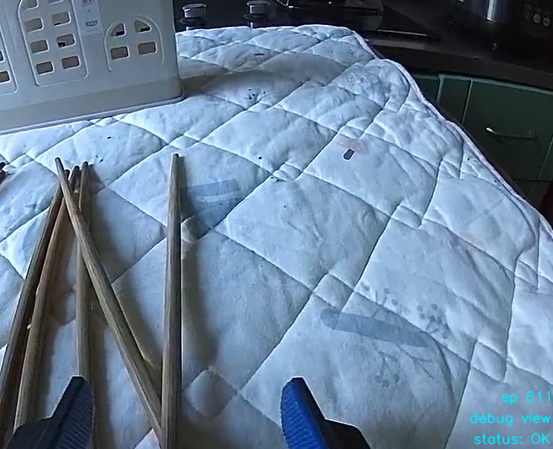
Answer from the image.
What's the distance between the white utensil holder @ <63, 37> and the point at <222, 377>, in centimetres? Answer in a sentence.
A string stretched from the white utensil holder @ <63, 37> to the point at <222, 377> would measure 27.9 centimetres.

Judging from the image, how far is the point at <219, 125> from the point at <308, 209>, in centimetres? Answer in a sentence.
Taking depth into account, the point at <219, 125> and the point at <308, 209> are 11.7 centimetres apart.

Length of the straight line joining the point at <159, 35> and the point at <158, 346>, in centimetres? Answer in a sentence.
The point at <159, 35> and the point at <158, 346> sit about 25.1 centimetres from each other.

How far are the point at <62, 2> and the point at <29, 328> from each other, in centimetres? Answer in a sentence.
Measured point to point, the point at <62, 2> and the point at <29, 328> are 24.4 centimetres apart.

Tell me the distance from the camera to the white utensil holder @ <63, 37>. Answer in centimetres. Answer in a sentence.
The white utensil holder @ <63, 37> lies at roughly 28.0 centimetres from the camera.

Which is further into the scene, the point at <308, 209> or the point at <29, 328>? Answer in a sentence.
For the point at <308, 209> versus the point at <29, 328>, the deeper object is the point at <308, 209>.

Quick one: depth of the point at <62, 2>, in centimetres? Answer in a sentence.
The distance between the lens and the point at <62, 2> is 26.0 centimetres.

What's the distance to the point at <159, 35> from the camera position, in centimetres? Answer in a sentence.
The distance between the lens and the point at <159, 35> is 30.7 centimetres.

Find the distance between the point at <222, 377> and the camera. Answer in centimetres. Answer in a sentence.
The point at <222, 377> sits 15.6 centimetres from the camera.

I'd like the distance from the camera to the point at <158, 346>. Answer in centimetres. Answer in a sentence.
Relative to the camera, the point at <158, 346> sits at a depth of 16.5 centimetres.

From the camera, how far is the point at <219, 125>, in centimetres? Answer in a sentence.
The photo places the point at <219, 125> at a depth of 31.4 centimetres.

